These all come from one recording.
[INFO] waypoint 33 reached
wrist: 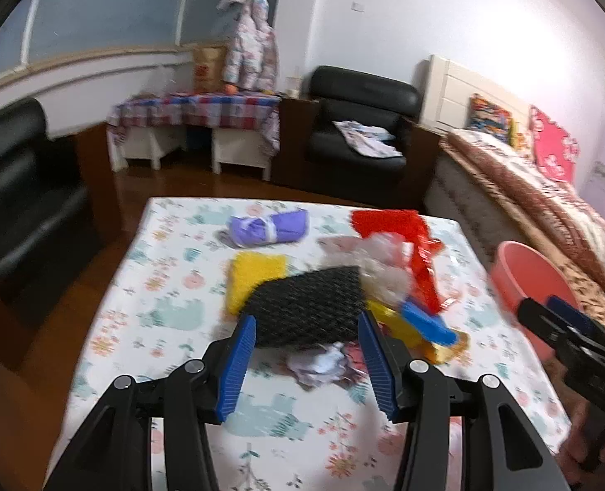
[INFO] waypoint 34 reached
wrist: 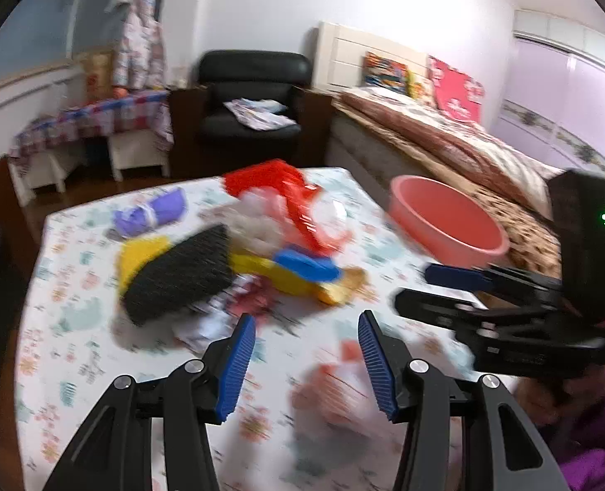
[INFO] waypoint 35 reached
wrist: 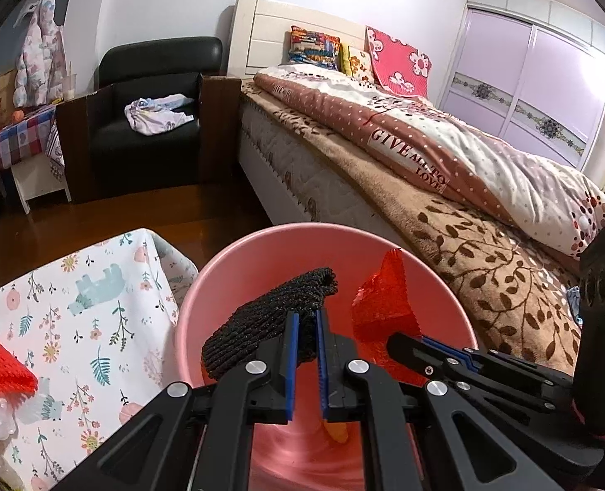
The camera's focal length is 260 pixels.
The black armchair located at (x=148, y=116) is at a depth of 87.7 cm.
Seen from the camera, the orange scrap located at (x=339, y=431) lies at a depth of 26.0 cm.
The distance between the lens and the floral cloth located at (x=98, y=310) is 15.7 cm.
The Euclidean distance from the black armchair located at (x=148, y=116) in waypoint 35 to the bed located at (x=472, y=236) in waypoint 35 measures 122.7 cm.
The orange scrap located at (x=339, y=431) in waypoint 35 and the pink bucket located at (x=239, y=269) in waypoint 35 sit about 24.5 cm from each other.
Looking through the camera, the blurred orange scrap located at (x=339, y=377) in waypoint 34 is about 14.4 cm away.
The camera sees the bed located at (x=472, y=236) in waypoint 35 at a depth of 33.0 cm.
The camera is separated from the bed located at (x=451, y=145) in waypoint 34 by 65.1 cm.
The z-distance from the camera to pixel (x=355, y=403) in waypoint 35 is 6.5 cm.
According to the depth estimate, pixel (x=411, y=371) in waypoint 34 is 7.0 cm from the camera.
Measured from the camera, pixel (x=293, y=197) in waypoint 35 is 73.1 cm away.
